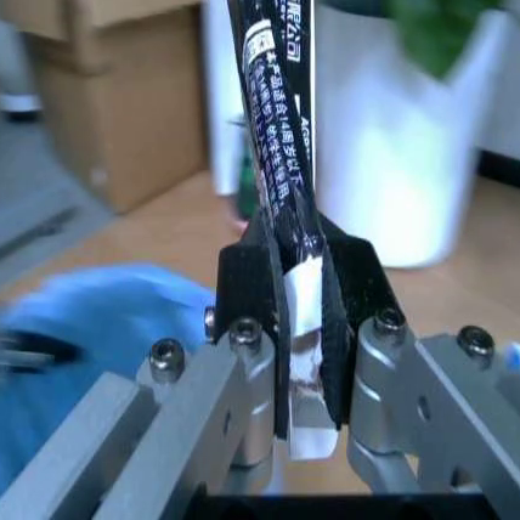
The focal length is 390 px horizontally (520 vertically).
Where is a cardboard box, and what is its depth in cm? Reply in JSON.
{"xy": [105, 6], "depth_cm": 89.0}
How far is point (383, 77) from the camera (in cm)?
72.6
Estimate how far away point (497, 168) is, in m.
1.11
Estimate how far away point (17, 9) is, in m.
1.01
